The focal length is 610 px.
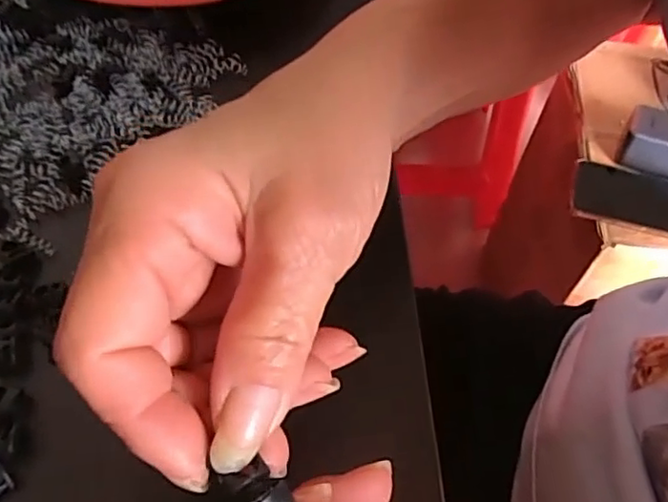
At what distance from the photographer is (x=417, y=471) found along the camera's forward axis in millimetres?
545

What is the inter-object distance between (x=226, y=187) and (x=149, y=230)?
0.021 meters

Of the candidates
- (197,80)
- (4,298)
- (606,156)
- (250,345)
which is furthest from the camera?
(606,156)

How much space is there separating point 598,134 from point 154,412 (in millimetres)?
676

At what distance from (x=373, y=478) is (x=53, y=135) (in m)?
0.225

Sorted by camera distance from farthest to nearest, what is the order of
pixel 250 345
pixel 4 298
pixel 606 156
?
pixel 606 156, pixel 4 298, pixel 250 345

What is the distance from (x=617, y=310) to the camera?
36.6cm

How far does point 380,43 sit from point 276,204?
8.3 cm

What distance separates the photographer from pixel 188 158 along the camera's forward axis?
14.9 centimetres

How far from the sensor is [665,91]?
2.355ft

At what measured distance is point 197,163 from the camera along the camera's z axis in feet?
0.487

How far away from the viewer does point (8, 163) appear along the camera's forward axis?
288mm

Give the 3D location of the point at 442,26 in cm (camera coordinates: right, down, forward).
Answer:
(3.8, -7.9, 21.1)

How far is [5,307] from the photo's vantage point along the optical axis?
0.245m

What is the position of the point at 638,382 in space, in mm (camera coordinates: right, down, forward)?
(152, 65, 298)

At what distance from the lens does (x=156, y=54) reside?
1.080 feet

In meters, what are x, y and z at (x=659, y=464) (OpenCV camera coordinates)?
(0.143, 0.094, 0.264)

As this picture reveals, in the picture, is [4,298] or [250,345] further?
[4,298]

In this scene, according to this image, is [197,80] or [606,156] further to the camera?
[606,156]

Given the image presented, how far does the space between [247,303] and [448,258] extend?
1104mm

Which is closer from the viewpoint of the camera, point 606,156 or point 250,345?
point 250,345

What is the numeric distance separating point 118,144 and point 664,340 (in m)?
0.293

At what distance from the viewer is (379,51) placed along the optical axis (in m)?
0.200
